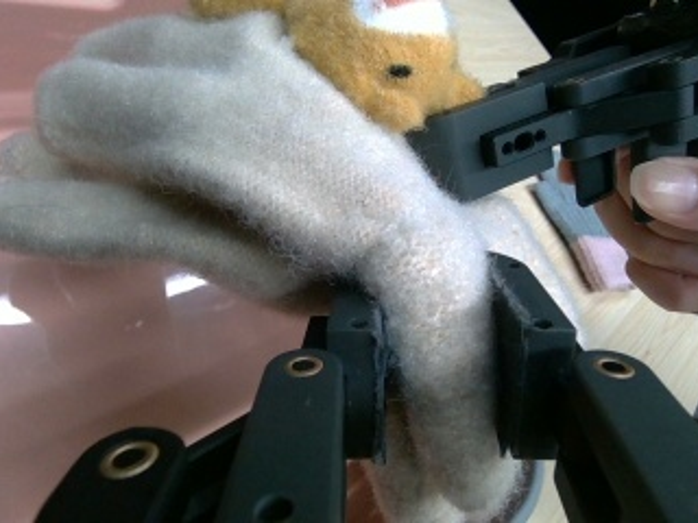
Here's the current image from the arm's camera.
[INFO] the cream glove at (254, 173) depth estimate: 3.3 inches.
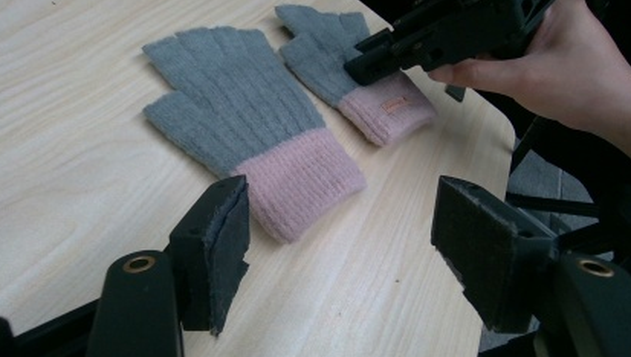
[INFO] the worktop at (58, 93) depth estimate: 7.2 inches.
